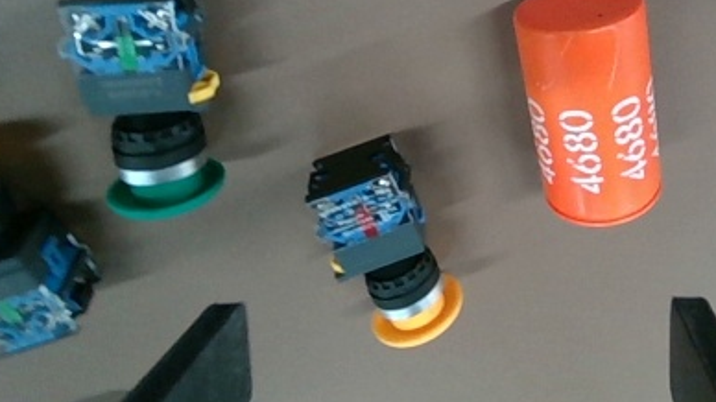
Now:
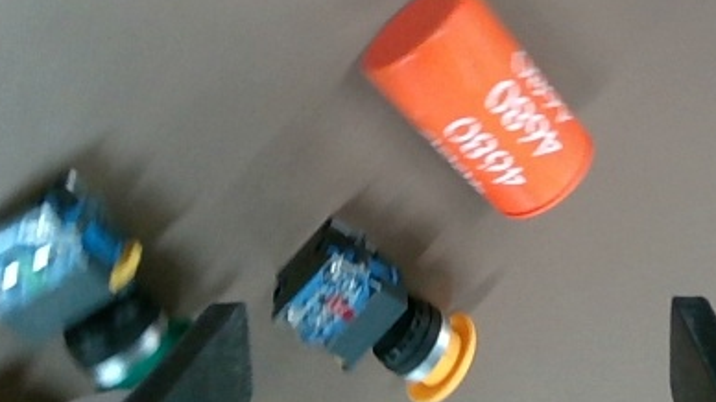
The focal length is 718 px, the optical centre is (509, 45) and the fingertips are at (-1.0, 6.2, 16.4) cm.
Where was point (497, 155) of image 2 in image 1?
[590, 158]
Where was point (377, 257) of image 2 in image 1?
[412, 191]
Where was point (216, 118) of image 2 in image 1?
out of view
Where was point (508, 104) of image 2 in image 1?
[627, 118]
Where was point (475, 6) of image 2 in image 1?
[639, 20]
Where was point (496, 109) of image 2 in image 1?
[616, 119]
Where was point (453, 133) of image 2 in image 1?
[565, 119]
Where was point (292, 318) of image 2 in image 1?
[321, 209]
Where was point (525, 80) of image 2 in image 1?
[648, 104]
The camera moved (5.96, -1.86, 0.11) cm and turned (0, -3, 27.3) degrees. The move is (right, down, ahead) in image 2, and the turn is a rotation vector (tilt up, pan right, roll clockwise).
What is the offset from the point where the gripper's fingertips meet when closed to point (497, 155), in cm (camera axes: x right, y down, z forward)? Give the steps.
In image 1: (590, 158)
Lens distortion: small
Corrected for the turn = (590, 158) rotated by (0, 3, -27.3) degrees = (670, 100)
Disparity in x = 670 - 497 = 173 px
Pixels from centre = 670 - 509 = 161 px
Depth = (focal length · move right - pixels from centre · move ahead) / disparity = (718 · 5.96 - 161 · 0.11) / 173 = (4279.28 - 17.71) / 173 = 4261.57 / 173 = 24.6 cm
Right of the camera = (x - centre x) · depth / focal length = (497 - 509) · 24.6 / 718 = -0.4 cm
Down from the camera = (y - centre y) · depth / focal length = (155 - 45) · 24.6 / 718 = 3.8 cm
From the fingertips = (right, down, depth) - fingertips = (-0.4, 3.8, 24.6) - (-1.0, 6.2, 16.4) = (0.6, -2.4, 8.2) cm
Between the fingers? no
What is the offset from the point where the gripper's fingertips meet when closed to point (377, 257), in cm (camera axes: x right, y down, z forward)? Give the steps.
In image 1: (412, 191)
Lens distortion: small
Corrected for the turn = (412, 191) rotated by (0, 3, -27.3) degrees = (526, 210)
Disparity in x = 526 - 377 = 149 px
Pixels from centre = 526 - 509 = 17 px
Depth = (focal length · move right - pixels from centre · move ahead) / disparity = (718 · 5.96 - 17 · 0.11) / 149 = (4279.28 - 1.87) / 149 = 4277.41 / 149 = 28.7 cm
Right of the camera = (x - centre x) · depth / focal length = (377 - 509) · 28.7 / 718 = -5.3 cm
Down from the camera = (y - centre y) · depth / focal length = (257 - 45) · 28.7 / 718 = 8.5 cm
From the fingertips = (right, down, depth) - fingertips = (-5.3, 8.5, 28.7) - (-1.0, 6.2, 16.4) = (-4.3, 2.3, 12.3) cm
Between the fingers? no
